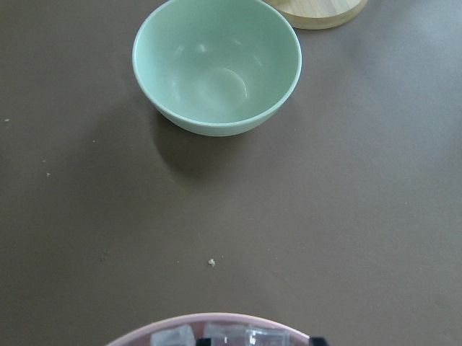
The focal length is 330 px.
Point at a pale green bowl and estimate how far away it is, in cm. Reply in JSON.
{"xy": [217, 63], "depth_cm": 31.4}
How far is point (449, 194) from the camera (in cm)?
29.4
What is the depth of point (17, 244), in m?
0.26
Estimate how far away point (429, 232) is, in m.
0.28
